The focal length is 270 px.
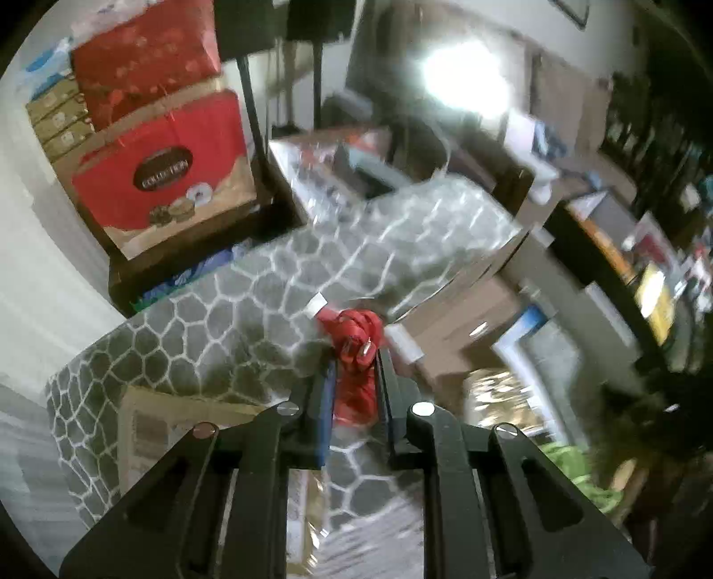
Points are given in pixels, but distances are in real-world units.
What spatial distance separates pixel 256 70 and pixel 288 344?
89.8 cm

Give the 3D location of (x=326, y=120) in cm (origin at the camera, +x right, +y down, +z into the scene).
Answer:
(-10.2, -62.6, 89.0)

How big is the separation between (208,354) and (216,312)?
1.43 inches

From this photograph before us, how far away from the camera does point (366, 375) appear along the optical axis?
4.79 inches

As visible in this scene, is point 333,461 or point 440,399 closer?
point 333,461

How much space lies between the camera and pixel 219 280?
0.729 feet

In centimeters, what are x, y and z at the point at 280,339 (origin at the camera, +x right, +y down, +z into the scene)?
(-5.6, 3.9, 20.1)

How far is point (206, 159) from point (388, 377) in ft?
1.596

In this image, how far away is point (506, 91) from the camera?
0.690 m

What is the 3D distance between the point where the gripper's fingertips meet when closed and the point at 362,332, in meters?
0.014

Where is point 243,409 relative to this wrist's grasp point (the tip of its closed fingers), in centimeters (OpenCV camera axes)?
(-6.3, 3.5, 0.7)

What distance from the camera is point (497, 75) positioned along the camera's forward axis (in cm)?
64.7

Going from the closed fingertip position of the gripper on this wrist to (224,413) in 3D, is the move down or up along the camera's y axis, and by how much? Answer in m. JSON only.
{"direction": "down", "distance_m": 0.038}

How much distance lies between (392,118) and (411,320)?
0.717 meters

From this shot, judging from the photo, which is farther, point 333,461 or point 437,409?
point 333,461

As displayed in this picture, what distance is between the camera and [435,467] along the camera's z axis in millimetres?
54

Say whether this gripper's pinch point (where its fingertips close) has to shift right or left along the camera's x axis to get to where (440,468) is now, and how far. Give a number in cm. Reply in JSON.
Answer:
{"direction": "right", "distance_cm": 2.1}

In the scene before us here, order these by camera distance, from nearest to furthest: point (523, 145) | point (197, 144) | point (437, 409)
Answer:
point (437, 409)
point (197, 144)
point (523, 145)

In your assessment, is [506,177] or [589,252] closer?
[589,252]

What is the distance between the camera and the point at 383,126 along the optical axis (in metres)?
0.674

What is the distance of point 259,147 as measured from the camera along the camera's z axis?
70.5 centimetres

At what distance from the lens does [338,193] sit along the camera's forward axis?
53.7 cm

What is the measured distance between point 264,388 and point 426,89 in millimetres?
715

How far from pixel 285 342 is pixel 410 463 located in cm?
15.1

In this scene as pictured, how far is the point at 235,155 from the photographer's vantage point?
0.436 m

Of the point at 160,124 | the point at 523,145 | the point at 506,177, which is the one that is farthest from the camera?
the point at 523,145

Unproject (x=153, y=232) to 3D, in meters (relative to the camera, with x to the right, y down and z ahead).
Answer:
(-0.397, -0.109, 0.434)
